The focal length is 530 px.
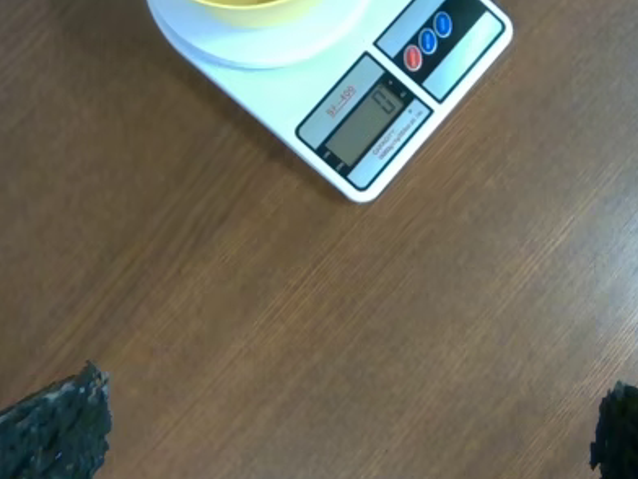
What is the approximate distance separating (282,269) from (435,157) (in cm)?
11.9

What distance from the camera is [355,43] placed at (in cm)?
31.6

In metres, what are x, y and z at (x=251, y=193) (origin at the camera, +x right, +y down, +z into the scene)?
(-0.041, -0.029, 0.335)

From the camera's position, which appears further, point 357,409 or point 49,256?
point 49,256

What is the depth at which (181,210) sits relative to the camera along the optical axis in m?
0.337

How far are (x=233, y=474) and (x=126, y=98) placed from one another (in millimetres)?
242

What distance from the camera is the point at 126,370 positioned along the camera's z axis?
0.329 metres

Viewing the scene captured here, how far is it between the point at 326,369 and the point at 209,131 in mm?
166

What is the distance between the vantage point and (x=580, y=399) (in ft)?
1.011

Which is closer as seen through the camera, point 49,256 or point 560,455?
point 560,455

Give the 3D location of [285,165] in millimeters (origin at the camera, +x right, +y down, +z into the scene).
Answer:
(-20, -47, 336)

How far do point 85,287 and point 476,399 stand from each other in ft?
0.810

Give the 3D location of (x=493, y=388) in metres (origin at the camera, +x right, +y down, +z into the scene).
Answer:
(0.105, 0.089, 0.312)

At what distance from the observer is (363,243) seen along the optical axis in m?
0.327

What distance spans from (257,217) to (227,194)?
0.080 ft

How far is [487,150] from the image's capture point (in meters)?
0.327

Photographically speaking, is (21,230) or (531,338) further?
(21,230)

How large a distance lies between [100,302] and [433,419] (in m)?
0.214

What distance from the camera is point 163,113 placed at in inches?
13.58

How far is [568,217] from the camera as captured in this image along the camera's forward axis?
1.048ft

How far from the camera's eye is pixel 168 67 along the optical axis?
0.348m
